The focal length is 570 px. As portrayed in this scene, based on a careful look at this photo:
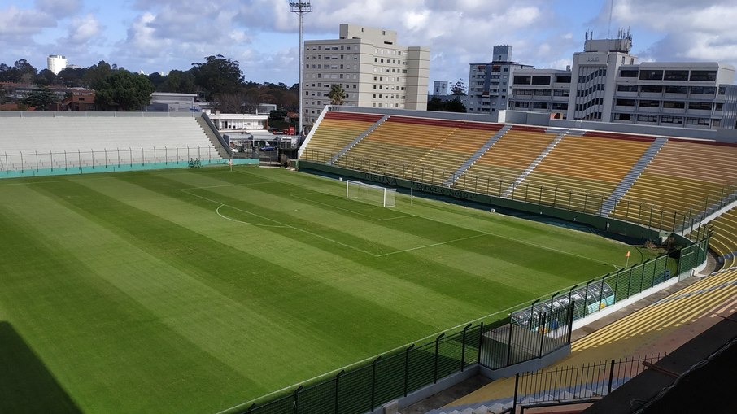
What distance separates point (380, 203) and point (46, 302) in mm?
23422

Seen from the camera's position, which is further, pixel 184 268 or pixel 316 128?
pixel 316 128

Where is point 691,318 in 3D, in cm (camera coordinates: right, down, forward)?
(931, 322, 1644)

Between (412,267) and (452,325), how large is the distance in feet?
21.1

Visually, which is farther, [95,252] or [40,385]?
[95,252]

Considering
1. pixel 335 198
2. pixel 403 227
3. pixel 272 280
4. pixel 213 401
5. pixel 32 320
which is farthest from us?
pixel 335 198

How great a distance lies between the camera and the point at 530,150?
150 feet

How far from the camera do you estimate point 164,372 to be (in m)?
14.4

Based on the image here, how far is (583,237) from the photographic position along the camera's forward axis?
105 ft

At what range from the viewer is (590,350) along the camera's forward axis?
15203mm

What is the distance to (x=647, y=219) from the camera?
110ft

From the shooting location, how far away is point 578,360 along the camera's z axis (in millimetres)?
14148

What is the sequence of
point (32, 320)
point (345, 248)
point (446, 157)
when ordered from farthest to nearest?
point (446, 157)
point (345, 248)
point (32, 320)

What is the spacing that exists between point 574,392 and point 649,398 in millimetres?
5980

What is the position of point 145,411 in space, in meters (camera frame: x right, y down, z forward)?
(-4.95, 4.53, 12.63)

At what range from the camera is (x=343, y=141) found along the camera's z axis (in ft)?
193

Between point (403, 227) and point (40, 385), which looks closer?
point (40, 385)

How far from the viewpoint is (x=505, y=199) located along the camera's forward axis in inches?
1581

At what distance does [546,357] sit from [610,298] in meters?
6.62

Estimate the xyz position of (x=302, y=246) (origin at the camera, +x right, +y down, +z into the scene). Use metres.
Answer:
(-3.13, 1.88, 26.92)

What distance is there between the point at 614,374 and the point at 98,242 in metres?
22.5

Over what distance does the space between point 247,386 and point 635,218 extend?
27.8 meters

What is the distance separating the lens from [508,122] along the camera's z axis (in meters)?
52.7
